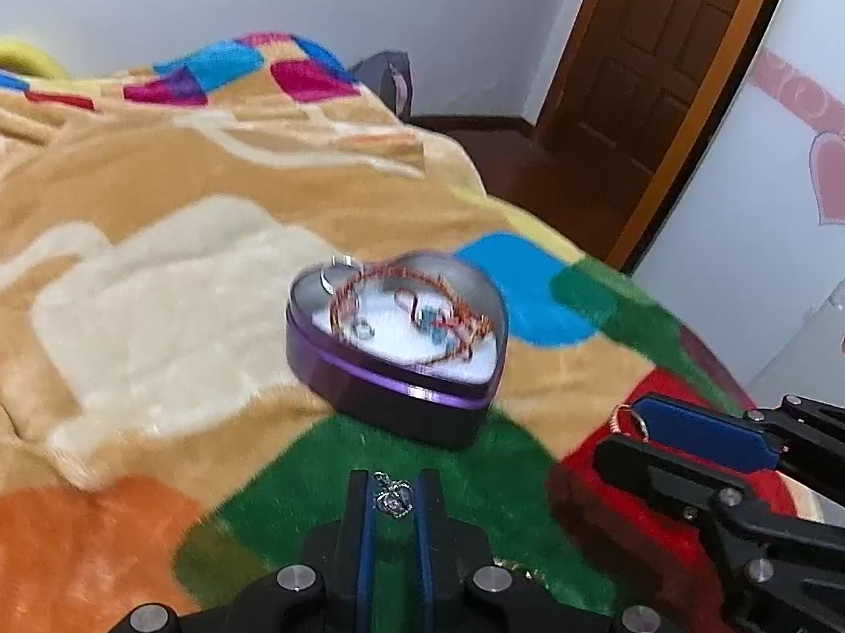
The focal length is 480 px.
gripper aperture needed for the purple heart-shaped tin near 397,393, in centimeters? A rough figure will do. Maybe 9 cm.
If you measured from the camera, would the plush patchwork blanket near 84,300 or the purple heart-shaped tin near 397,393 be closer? The purple heart-shaped tin is nearer the lens.
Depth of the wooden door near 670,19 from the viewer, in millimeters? Around 1209 mm.
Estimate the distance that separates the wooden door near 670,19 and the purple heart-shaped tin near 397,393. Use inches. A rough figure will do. roughly 76 in
